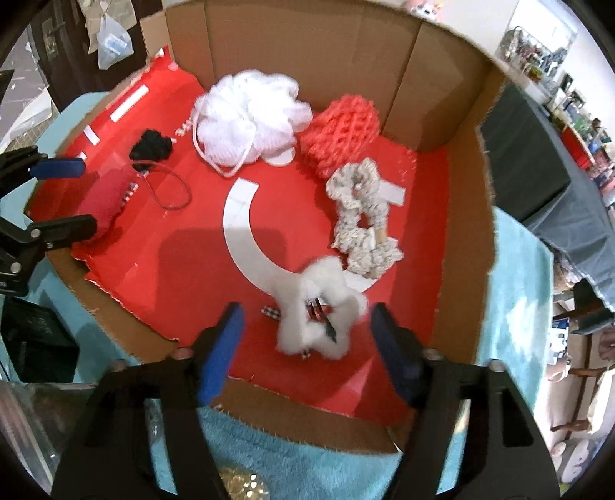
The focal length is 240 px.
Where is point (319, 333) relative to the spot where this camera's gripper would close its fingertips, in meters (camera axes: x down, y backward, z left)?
(0.016, -0.006, -0.007)

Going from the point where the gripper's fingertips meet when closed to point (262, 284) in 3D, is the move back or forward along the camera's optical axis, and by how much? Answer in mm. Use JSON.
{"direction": "forward", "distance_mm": 25}

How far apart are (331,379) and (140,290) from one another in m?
0.145

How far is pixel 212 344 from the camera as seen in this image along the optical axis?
0.079 metres

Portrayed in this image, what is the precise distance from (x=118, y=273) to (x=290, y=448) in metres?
0.177

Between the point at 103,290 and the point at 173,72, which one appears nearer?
the point at 103,290

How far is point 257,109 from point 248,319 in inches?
5.82

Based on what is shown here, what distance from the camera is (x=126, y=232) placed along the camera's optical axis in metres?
0.158

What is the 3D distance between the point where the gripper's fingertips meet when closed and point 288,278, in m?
0.025

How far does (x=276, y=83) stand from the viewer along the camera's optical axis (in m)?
0.148

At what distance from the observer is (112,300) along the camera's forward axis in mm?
122

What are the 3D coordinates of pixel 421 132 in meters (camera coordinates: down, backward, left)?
(-0.113, -0.198, -0.115)

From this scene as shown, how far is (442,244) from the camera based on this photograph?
0.151 metres

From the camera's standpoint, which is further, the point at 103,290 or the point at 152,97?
the point at 152,97

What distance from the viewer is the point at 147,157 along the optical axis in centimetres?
17.1

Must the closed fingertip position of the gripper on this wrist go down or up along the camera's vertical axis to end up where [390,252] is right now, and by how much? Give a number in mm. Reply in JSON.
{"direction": "up", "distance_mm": 32}

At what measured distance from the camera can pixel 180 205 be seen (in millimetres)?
172

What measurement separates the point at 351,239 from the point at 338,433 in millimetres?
119

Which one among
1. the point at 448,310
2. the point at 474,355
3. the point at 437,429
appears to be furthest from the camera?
the point at 448,310

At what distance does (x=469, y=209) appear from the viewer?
12.8cm

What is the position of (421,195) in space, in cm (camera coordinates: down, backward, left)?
(-4.5, -19.3, -10.4)

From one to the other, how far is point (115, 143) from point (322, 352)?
27.8 centimetres

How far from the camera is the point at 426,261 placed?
157 mm

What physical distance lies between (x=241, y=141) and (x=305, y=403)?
18.3 cm

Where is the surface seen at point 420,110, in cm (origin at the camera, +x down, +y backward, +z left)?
(-12.7, -17.8, -10.8)

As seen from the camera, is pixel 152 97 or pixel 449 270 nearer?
pixel 449 270

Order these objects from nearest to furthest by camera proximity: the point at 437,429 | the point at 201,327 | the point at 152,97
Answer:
the point at 437,429, the point at 201,327, the point at 152,97
